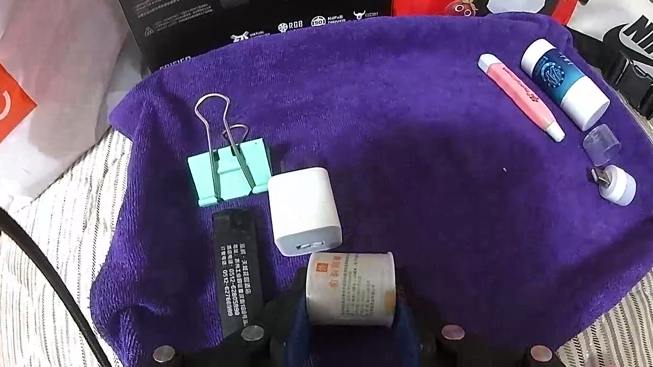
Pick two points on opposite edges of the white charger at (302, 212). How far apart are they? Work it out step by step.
Real span ≈ 2.7 cm
Edges: (270, 219), (336, 205)
Span in pixels = √((336 - 270)² + (219 - 205)²) = 67 px
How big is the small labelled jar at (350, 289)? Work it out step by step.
Real span ≈ 3.1 cm
Edges: (305, 289), (396, 290)
Span in pixels = √((396 - 305)² + (290 - 289)²) = 91 px
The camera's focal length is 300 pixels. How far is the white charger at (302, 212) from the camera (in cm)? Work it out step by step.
Distance = focal length × real span / span in pixels = 300 × 2.7 / 67 = 12.1 cm
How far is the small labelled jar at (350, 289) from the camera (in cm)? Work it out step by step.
Distance = focal length × real span / span in pixels = 300 × 3.1 / 91 = 10.2 cm
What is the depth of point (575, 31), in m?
0.228
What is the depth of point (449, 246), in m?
0.135
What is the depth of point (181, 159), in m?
0.144
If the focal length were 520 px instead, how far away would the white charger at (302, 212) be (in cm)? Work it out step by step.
Distance = focal length × real span / span in pixels = 520 × 2.7 / 67 = 21.0 cm
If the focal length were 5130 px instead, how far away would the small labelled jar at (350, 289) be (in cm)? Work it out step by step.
Distance = focal length × real span / span in pixels = 5130 × 3.1 / 91 = 174.8 cm
